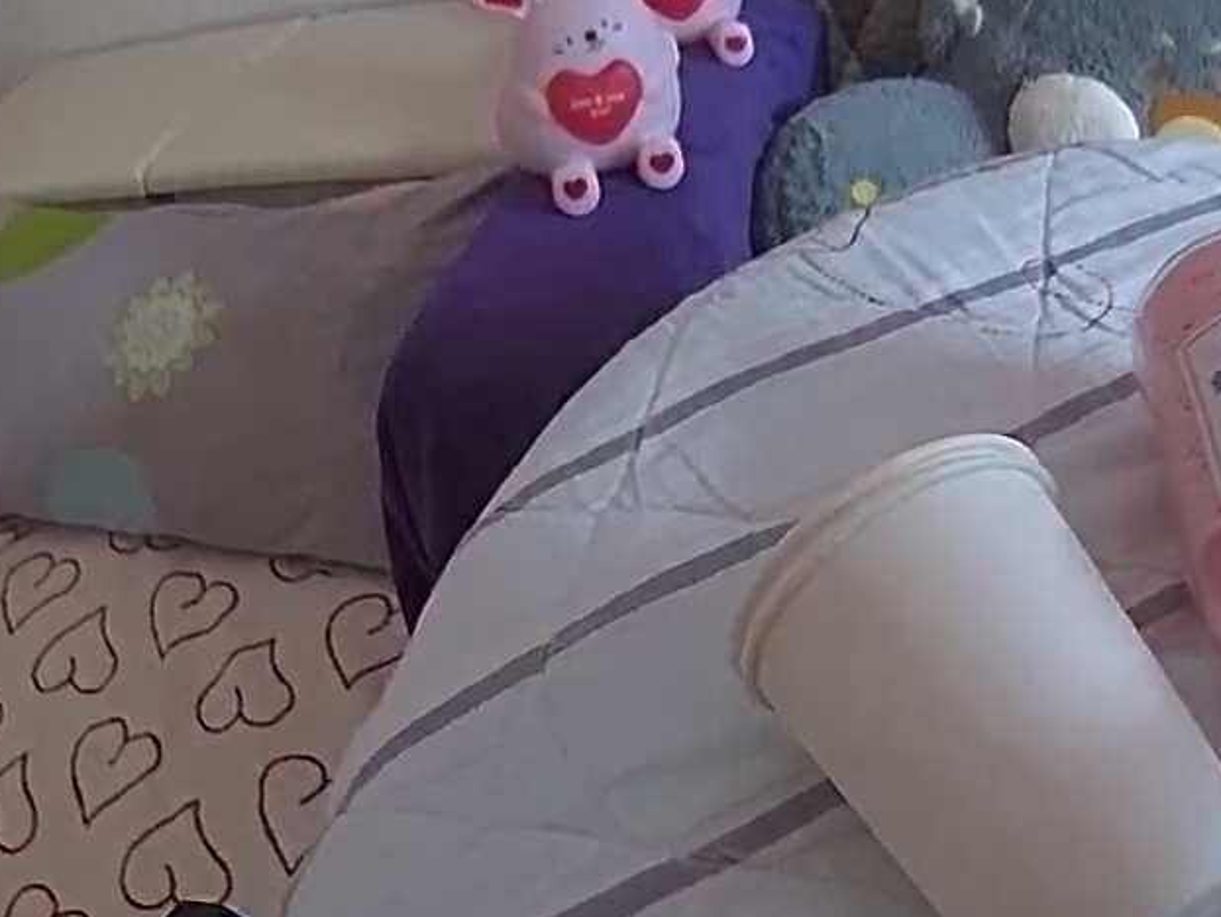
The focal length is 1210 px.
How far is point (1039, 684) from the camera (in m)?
0.197
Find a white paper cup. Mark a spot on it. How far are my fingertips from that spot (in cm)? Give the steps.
Where the fingertips would meet: at (759, 881), depth: about 13.1 cm
White paper cup: at (935, 631), depth: about 20.3 cm
Forward = object depth - fingertip depth = 20.3 - 13.1 = 7.2 cm
Right of the fingertips: about 3.0 cm
Down from the fingertips: about -2.4 cm
Straight-line distance = sqrt(forward^2 + right^2 + down^2) = sqrt(7.2^2 + 3.0^2 + (-2.4)^2) = 8.2 cm
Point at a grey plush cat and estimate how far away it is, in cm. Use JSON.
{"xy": [1076, 10], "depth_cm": 81.4}
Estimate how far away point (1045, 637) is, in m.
0.201
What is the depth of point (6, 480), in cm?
94.8
